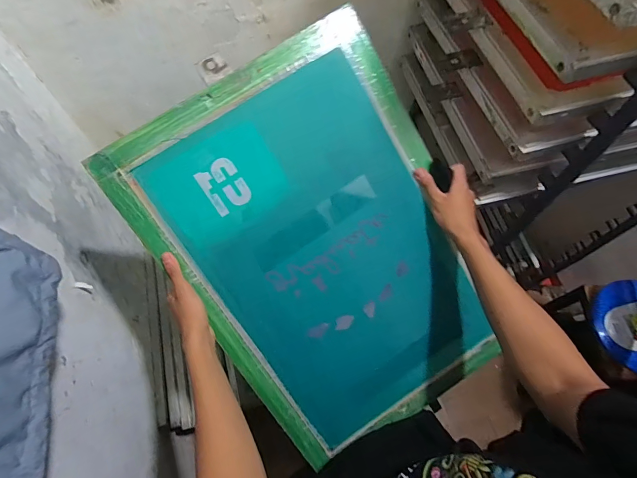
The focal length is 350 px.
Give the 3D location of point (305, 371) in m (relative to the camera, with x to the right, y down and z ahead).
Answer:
(-0.023, 0.230, 0.606)

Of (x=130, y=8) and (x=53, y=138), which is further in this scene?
(x=53, y=138)

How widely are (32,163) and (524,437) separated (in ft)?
4.256

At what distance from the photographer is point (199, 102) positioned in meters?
0.509

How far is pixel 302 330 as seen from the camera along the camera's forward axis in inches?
23.46

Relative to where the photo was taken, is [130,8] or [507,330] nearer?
[507,330]

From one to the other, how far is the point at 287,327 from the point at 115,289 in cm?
56.7

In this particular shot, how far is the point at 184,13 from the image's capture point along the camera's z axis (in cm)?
73.2

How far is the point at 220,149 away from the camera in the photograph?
520 mm

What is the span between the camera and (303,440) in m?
0.615

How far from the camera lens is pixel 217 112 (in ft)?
1.685

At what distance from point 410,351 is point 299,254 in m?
0.270

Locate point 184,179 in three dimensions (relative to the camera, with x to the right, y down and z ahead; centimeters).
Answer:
(-20.4, -9.0, 51.9)

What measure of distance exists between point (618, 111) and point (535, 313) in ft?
1.132

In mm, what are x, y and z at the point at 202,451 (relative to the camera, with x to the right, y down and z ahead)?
(-135, 245, 400)

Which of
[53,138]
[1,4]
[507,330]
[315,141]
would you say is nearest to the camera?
[507,330]

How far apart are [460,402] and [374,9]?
1.426 m

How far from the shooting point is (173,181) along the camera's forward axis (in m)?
0.518

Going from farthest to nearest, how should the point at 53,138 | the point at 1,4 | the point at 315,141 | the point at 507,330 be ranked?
the point at 53,138 > the point at 1,4 > the point at 315,141 > the point at 507,330

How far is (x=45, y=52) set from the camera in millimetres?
726

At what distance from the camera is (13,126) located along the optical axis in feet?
2.122

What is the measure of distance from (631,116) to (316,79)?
0.474m

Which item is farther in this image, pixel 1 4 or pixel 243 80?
pixel 1 4
